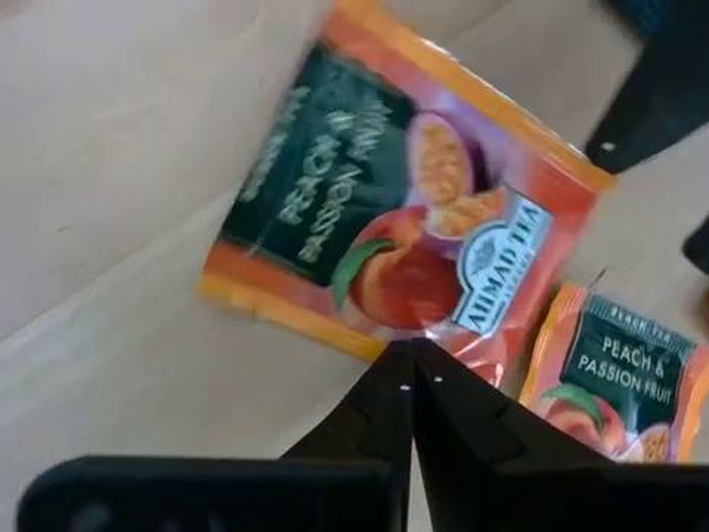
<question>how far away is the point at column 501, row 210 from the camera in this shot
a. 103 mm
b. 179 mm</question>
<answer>a.</answer>
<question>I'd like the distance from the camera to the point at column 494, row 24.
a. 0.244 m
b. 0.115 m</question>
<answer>b.</answer>
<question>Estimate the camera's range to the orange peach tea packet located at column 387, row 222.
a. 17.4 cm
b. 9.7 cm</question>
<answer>b.</answer>
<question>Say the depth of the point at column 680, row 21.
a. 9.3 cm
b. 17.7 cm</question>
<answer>a.</answer>
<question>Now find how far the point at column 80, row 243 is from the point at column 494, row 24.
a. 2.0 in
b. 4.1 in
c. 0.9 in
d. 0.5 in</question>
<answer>b.</answer>
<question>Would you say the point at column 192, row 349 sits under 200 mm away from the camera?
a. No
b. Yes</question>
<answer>b.</answer>
